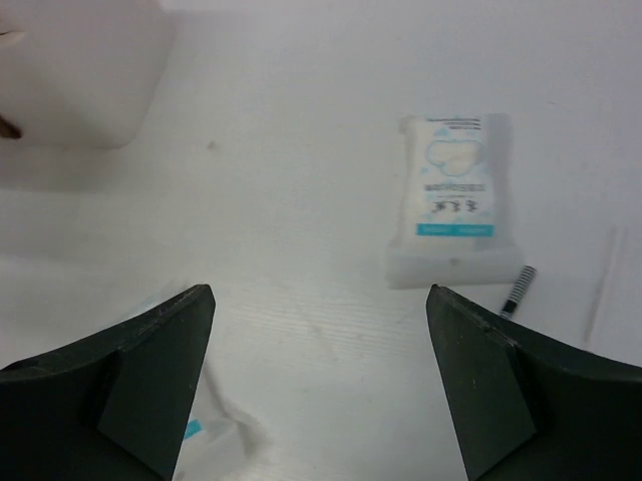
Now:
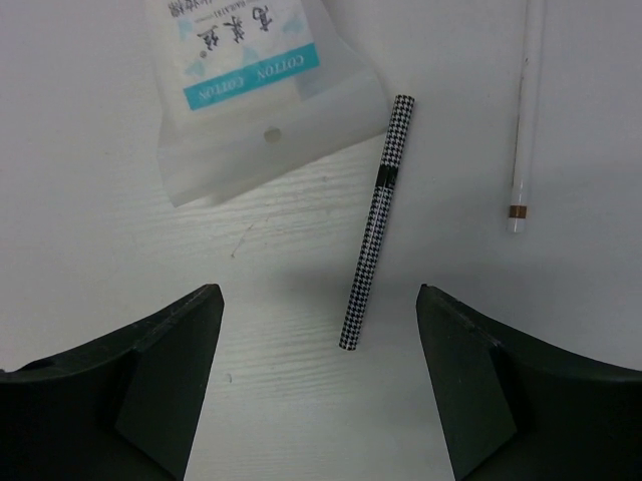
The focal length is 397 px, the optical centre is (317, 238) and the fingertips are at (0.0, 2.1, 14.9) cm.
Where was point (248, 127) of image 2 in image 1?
[441, 253]
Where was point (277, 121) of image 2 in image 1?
[458, 256]
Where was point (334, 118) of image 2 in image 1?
[490, 265]
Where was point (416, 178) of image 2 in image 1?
[527, 314]
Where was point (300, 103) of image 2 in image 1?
[473, 252]
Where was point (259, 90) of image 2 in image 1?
[455, 237]
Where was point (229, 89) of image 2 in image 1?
[440, 231]
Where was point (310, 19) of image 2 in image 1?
[495, 214]
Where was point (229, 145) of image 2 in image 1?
[428, 259]
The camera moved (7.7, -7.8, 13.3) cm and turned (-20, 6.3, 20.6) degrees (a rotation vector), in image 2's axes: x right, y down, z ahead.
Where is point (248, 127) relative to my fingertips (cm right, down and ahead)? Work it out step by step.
In image 1: (441, 253)
Lens distortion: small
With the camera's turn undone = (441, 253) rotated by (20, -6.3, -20.6) degrees = (373, 75)
Parallax in x = 373 - 248 = 125 px
Pixels from centre = 373 - 317 = 56 px
Depth = (focal length · move right - pixels from centre · move ahead) / parallax = (397 · 7.7 - 56 · 13.3) / 125 = (3056.9 - 744.8) / 125 = 2312.1 / 125 = 18.5 cm
Right of the camera = (x - centre x) · depth / focal length = (248 - 317) · 18.5 / 397 = -3.2 cm
Down from the camera = (y - centre y) · depth / focal length = (127 - 238) · 18.5 / 397 = -5.2 cm
From the fingertips = (right, down, depth) - fingertips = (-3.2, -5.2, 18.5) - (0.0, 2.1, 14.9) = (-3.2, -7.3, 3.6) cm
If I closed now, would that point be between the fingertips? no
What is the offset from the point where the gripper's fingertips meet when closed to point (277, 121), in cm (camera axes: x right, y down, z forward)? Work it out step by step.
In image 1: (458, 256)
Lens distortion: small
With the camera's turn undone = (458, 256) rotated by (20, -6.3, -20.6) degrees = (390, 72)
Parallax in x = 390 - 277 = 113 px
Pixels from centre = 390 - 317 = 73 px
Depth = (focal length · move right - pixels from centre · move ahead) / parallax = (397 · 7.7 - 73 · 13.3) / 113 = (3056.9 - 970.9) / 113 = 2086 / 113 = 18.5 cm
Right of the camera = (x - centre x) · depth / focal length = (277 - 317) · 18.5 / 397 = -1.9 cm
Down from the camera = (y - centre y) · depth / focal length = (121 - 238) · 18.5 / 397 = -5.5 cm
From the fingertips = (right, down, depth) - fingertips = (-1.9, -5.5, 18.5) - (0.0, 2.1, 14.9) = (-1.9, -7.6, 3.6) cm
If I closed now, would that point be between the fingertips? no
